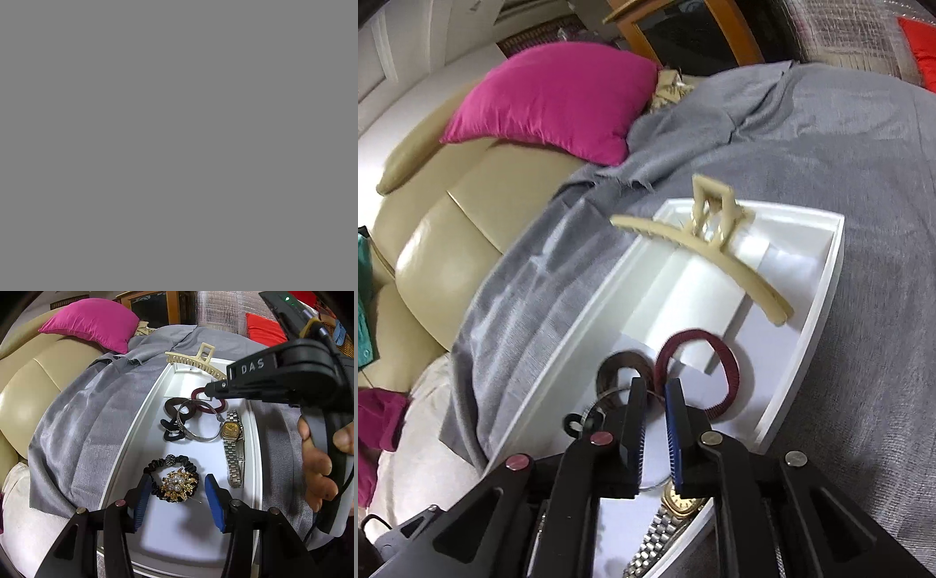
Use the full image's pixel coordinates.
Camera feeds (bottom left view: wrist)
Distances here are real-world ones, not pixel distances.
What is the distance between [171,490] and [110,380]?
32.8 cm

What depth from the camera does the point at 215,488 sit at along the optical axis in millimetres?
90

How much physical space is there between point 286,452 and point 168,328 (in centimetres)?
64.1

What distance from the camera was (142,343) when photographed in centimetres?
40.9

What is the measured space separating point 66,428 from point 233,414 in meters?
0.325

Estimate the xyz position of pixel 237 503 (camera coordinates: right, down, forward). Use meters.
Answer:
(0.037, 0.037, 0.072)

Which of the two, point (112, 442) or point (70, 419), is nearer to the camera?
point (112, 442)

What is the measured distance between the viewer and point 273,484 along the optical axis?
12.4 centimetres

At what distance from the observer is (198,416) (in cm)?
19.2

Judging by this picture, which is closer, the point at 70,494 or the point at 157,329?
the point at 70,494

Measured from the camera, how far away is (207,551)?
9.9 centimetres

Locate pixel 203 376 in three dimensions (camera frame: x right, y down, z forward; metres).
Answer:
(0.053, -0.128, 0.240)

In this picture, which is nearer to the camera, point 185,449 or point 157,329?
point 185,449

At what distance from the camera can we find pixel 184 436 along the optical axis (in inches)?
6.65

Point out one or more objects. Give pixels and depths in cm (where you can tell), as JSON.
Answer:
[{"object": "white tray", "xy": [142, 414], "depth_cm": 15.7}, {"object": "brown hair band", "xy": [174, 403]}, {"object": "gold-faced watch", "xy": [232, 430], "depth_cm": 16.4}, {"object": "maroon hair band", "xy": [217, 409]}, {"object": "black hair tie", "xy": [172, 432]}, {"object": "silver bangle", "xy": [198, 433]}]

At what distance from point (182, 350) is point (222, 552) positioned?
22.90 inches

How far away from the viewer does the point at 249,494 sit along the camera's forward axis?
10.8 centimetres

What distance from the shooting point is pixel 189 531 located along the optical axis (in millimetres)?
113
